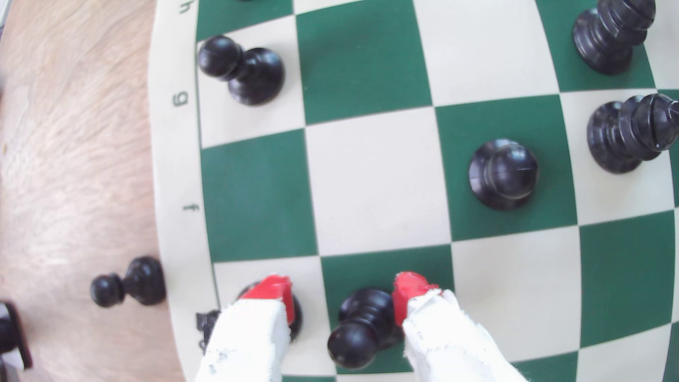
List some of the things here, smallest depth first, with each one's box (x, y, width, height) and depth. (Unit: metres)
- black chess pawn: [468, 139, 71, 71]; 0.087 m
- black chess pawn: [572, 0, 84, 75]; 0.091 m
- black chess pawn: [587, 94, 92, 80]; 0.092 m
- black chess pawn: [327, 288, 76, 81]; 0.102 m
- black chess pawn: [198, 35, 87, 70]; 0.121 m
- green white chessboard: [149, 0, 530, 382]; 0.123 m
- black chess pawn: [90, 256, 76, 52]; 0.132 m

